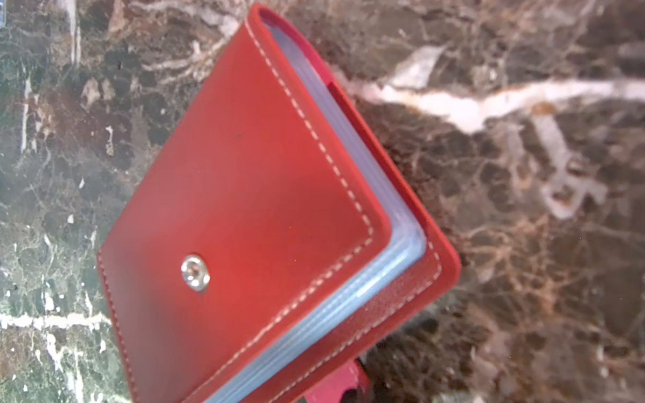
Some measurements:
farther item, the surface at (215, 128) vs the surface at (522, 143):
The surface at (215, 128)
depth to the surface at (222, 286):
94 mm
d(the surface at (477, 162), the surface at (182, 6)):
118 mm
